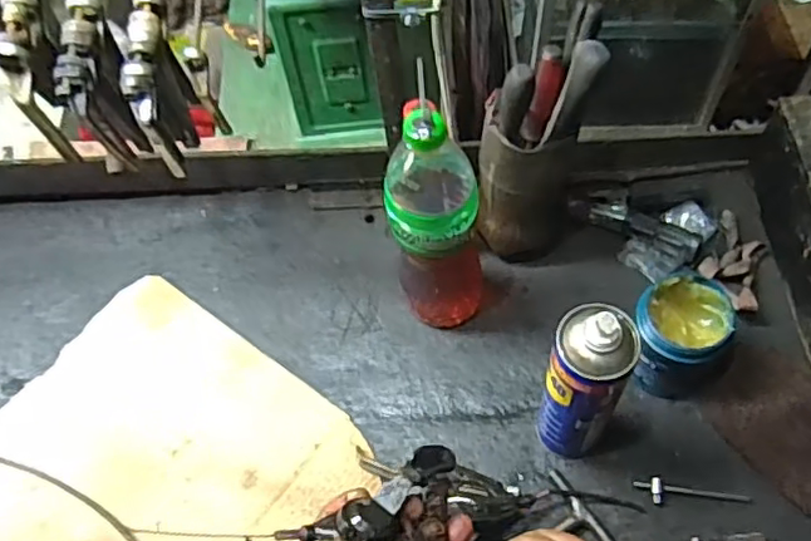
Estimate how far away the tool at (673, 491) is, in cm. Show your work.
Edges: (634, 479), (747, 505)
True span across the view ≈ 11.1 cm
Span in the image = √((747 - 634)² + (505 - 479)²) = 116 px
Focal length ≈ 730 px
Depth = focal length × true span / span in the image = 730 × 11.1 / 116 = 69.9 cm
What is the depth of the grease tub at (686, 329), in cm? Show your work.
Edges: (684, 274), (684, 399)
True span across the view ≈ 12.4 cm
Span in the image = 399 - 274 = 125 px
Depth = focal length × true span / span in the image = 730 × 12.4 / 125 = 72.4 cm
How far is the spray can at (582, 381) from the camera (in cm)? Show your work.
Edges: (607, 305), (569, 459)
True span across the view ≈ 13.6 cm
Span in the image = √((607 - 569)² + (459 - 305)²) = 159 px
Depth = focal length × true span / span in the image = 730 × 13.6 / 159 = 62.4 cm
